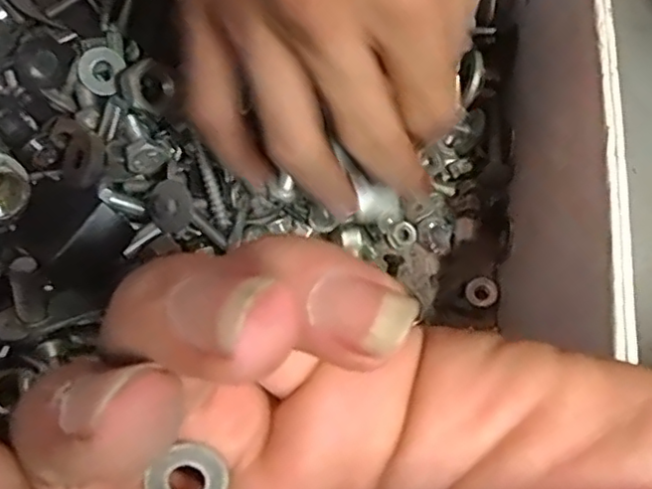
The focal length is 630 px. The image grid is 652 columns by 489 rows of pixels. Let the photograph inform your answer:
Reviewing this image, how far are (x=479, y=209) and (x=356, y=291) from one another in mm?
185

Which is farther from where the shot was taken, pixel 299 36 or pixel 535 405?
pixel 299 36

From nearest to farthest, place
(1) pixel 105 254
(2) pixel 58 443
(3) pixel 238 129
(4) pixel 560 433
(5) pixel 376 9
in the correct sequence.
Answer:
(2) pixel 58 443
(4) pixel 560 433
(5) pixel 376 9
(3) pixel 238 129
(1) pixel 105 254

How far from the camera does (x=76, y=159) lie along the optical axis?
24.4 centimetres

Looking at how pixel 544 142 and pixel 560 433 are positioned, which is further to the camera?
pixel 544 142

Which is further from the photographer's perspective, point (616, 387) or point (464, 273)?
point (464, 273)

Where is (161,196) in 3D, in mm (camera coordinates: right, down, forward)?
(-61, -18, 234)

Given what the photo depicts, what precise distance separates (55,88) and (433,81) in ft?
0.522

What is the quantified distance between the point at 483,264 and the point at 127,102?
15.4cm

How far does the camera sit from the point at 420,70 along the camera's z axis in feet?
0.593

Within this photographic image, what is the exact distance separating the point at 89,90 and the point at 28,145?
34mm

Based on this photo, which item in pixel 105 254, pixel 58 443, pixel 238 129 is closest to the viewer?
pixel 58 443

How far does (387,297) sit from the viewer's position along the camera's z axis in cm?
7.7

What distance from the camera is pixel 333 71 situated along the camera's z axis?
0.177 meters

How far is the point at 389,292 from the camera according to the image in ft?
0.255

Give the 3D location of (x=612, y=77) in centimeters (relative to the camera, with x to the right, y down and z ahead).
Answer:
(8.1, -4.7, 17.6)

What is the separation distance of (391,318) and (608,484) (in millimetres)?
52

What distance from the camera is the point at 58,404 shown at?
0.260ft

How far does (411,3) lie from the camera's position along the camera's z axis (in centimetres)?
16.3

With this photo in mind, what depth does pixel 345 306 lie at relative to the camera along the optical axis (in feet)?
0.256

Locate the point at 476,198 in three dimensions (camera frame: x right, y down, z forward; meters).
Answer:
(0.061, -0.019, 0.253)

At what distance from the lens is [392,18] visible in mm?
165

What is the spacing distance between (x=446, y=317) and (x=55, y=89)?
0.182m
